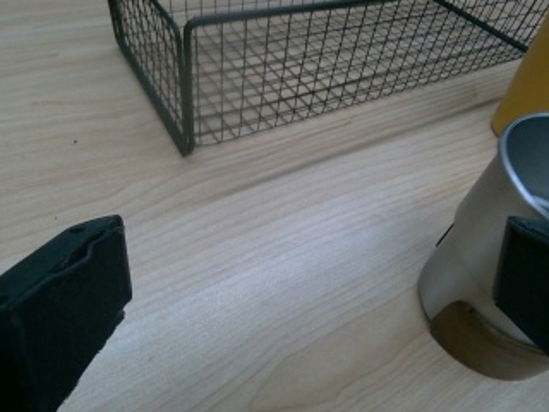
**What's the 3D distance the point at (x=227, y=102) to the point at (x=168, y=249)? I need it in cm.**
12.4 cm

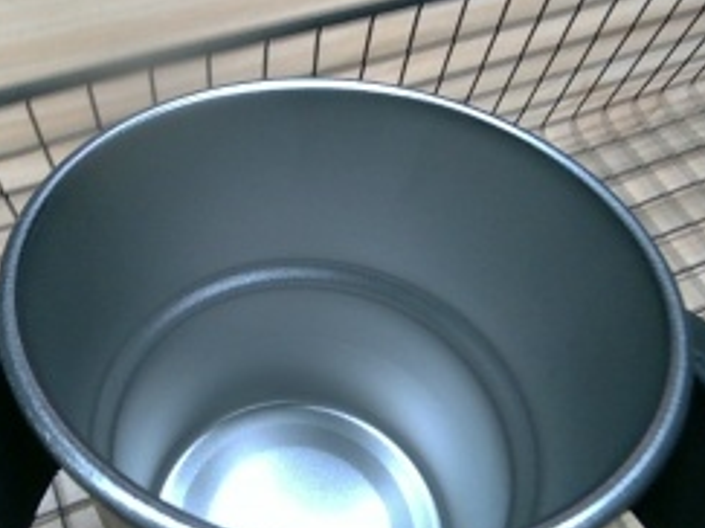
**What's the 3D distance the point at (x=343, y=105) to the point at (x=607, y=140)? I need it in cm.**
17.2 cm

